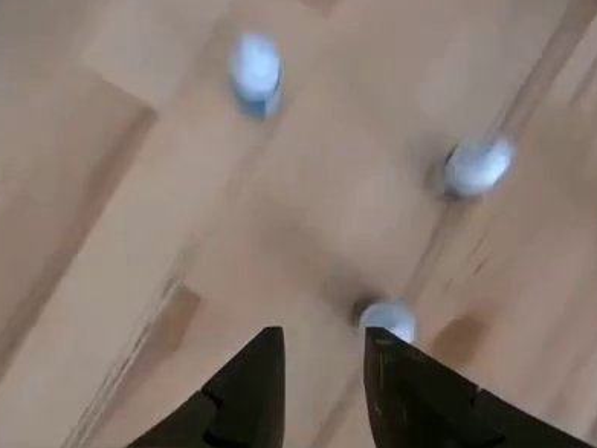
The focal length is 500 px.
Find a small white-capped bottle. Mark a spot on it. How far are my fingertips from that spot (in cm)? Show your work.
Where the fingertips would meet: pixel (329, 346), depth ≈ 10.9 cm
Small white-capped bottle: pixel (390, 315), depth ≈ 16.7 cm
Ahead = object depth - fingertip depth = 16.7 - 10.9 = 5.8 cm
Right of the fingertips ≈ 2.6 cm
Down from the fingertips ≈ 0.0 cm
Straight-line distance = √(ahead² + right² + down²) = √(5.8² + 2.6² + 0.0²) = 6.4 cm
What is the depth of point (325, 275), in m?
0.20
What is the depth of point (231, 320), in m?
0.21
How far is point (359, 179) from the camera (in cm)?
20.4
